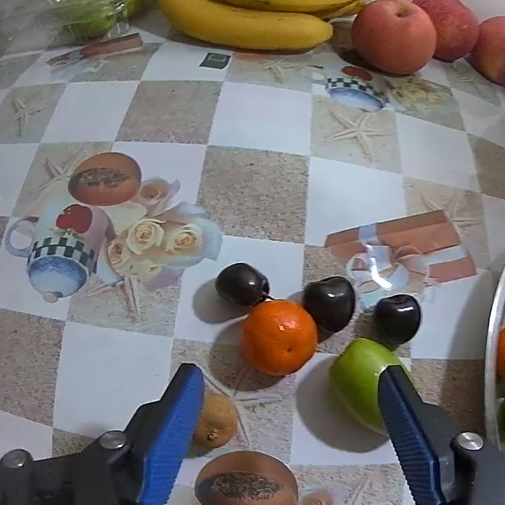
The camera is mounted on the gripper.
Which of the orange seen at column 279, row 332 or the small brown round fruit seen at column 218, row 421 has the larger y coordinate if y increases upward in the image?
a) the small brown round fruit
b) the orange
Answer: b
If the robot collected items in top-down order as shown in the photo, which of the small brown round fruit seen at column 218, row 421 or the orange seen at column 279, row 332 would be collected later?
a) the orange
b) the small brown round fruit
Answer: b
